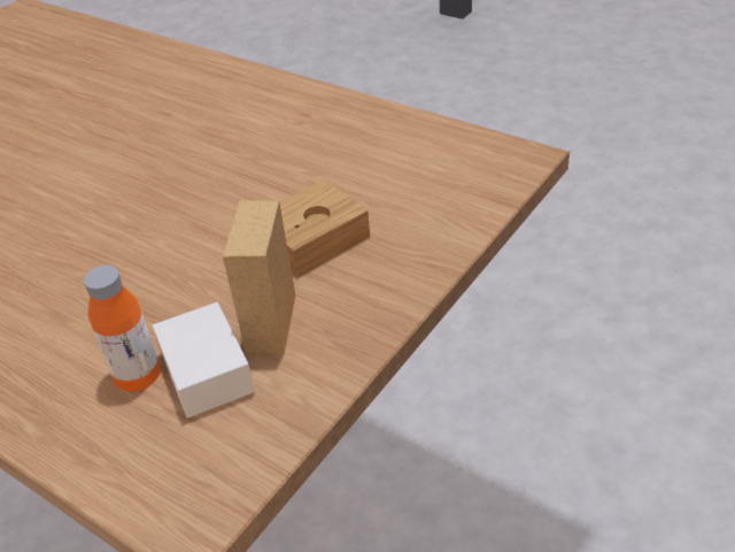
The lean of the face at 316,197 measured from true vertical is 90 deg.
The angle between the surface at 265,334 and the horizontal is 90 deg.
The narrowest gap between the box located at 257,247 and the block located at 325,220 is 2.9 cm.
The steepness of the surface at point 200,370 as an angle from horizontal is 0 deg.
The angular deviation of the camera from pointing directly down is 49 deg.
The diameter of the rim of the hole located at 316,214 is 3.0 cm.
